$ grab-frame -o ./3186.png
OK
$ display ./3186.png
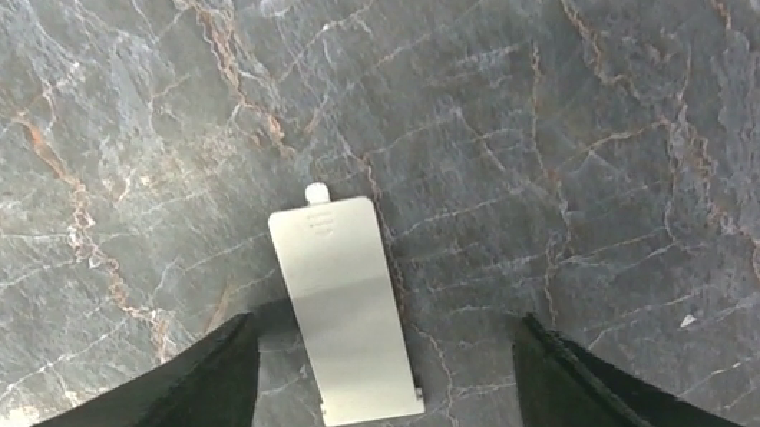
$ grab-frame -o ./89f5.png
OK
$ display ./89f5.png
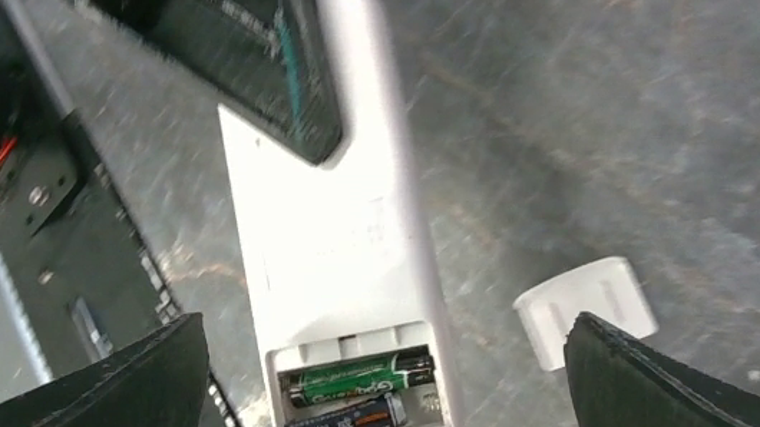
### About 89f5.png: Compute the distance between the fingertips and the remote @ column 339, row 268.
About 2.7cm from the remote @ column 339, row 268.

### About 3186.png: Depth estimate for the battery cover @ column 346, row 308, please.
Estimated at 14.6cm.

